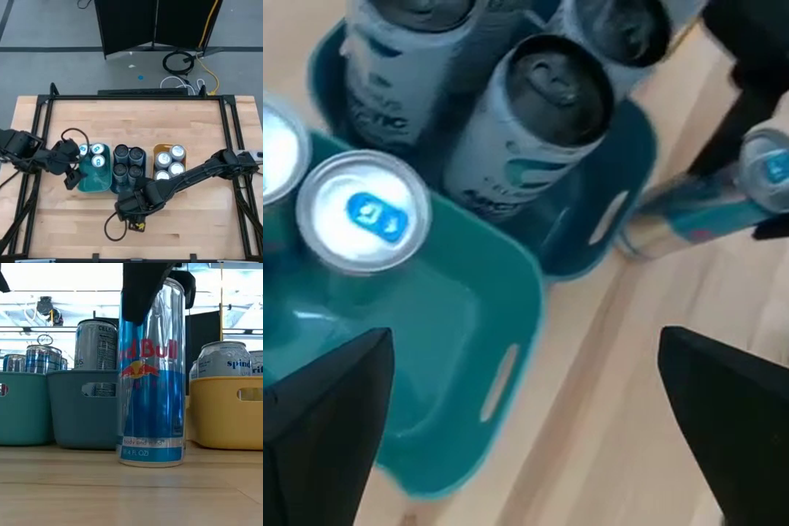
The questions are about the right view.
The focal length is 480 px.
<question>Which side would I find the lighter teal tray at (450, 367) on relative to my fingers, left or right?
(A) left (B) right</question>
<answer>(A)</answer>
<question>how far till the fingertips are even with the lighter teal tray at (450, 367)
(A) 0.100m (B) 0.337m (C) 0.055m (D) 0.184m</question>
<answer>(D)</answer>
